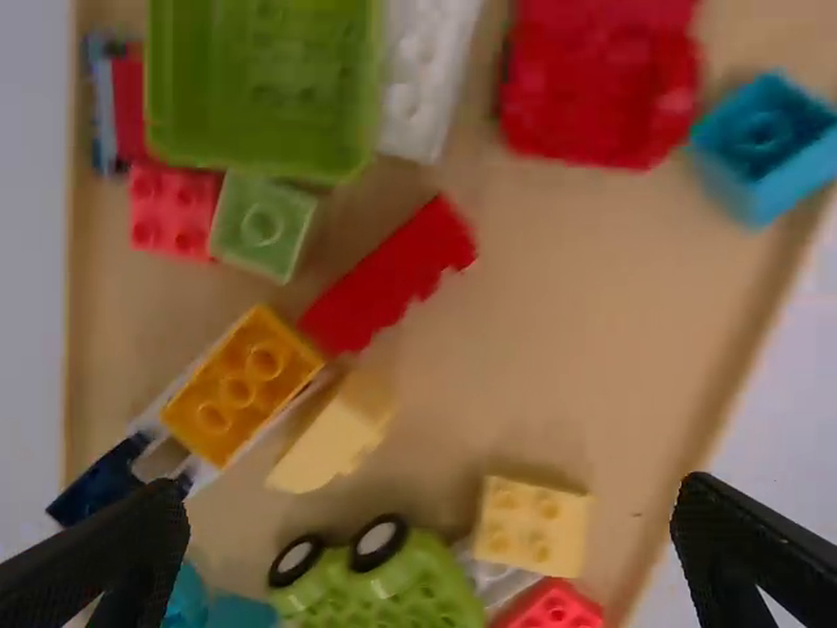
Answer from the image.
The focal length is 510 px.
If you cut the picture in two and binned the half with the yellow plastic car base block at pixel (263, 363), which half, right or left, did you bin?
Left.
Right or left: which direction should I push the yellow plastic car base block at pixel (263, 363) to close its gap with the photo's centre line?
Right.
